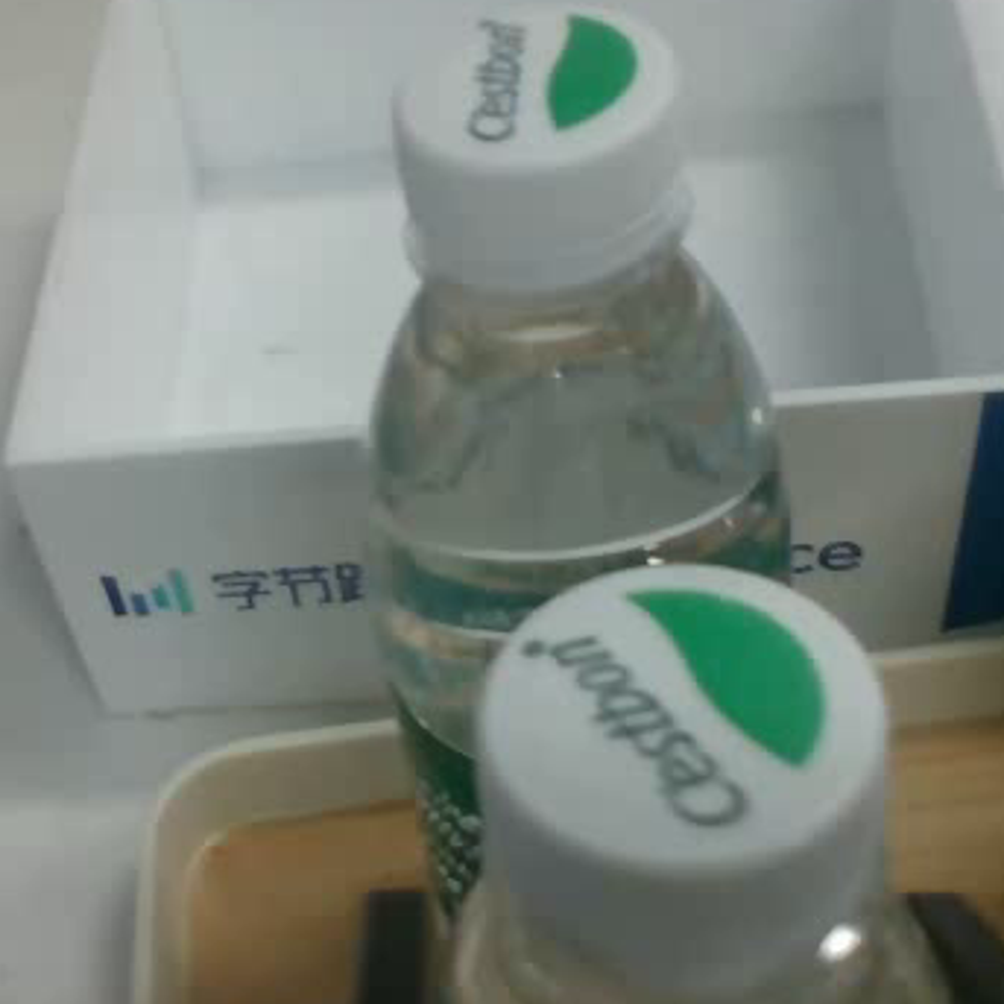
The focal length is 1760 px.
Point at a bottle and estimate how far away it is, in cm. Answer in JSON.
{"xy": [575, 417], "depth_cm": 21.3}
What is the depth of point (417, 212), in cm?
20.2
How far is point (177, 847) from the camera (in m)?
0.354
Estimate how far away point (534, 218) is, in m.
0.193
